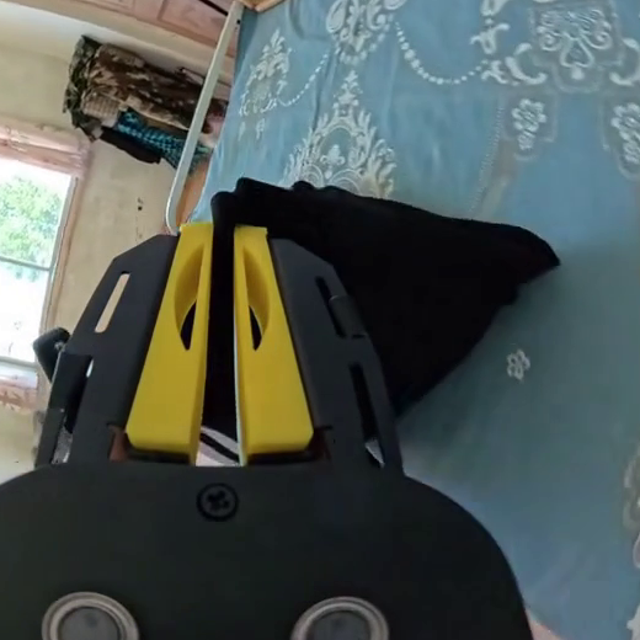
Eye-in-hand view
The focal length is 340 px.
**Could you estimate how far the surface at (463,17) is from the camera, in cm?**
Approx. 37.0 cm.

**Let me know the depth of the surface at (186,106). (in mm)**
Approx. 1967 mm.

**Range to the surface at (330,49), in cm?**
Approx. 60.9 cm.

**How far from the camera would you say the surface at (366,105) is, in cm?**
Approx. 53.2 cm.

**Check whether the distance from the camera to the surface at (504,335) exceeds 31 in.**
No.

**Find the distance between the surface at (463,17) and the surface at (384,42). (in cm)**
Approx. 17.1 cm.

